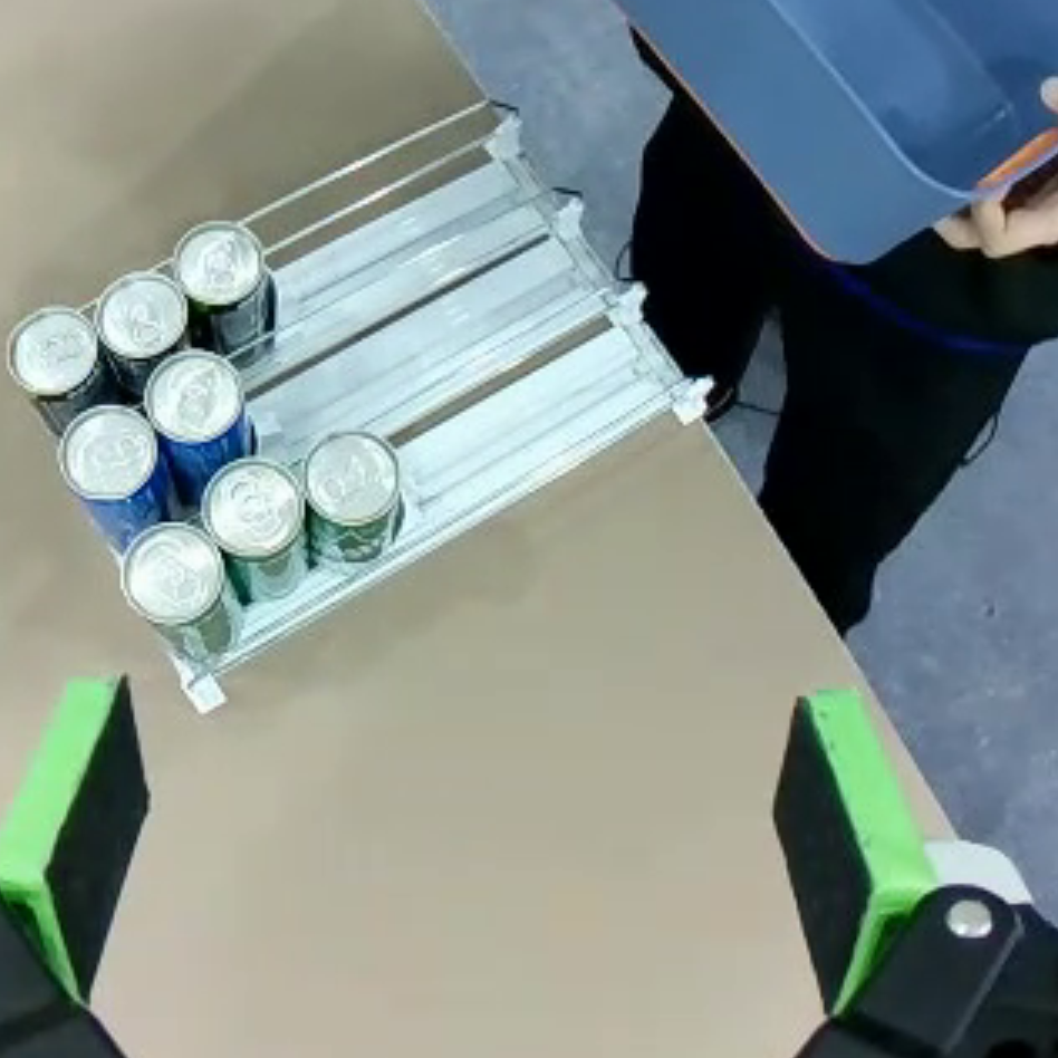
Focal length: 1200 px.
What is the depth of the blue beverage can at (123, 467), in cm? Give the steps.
Real size ≈ 4.7 cm
Edge pixels: (80, 497), (155, 445)
Size in the image = sqrt((155 - 80)^2 + (497 - 445)^2) = 91 px
Depth = focal length * real size / size in the image = 1200 * 4.7 / 91 = 62.0 cm
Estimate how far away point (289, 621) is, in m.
0.715
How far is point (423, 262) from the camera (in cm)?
80.8
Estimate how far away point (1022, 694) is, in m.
1.681
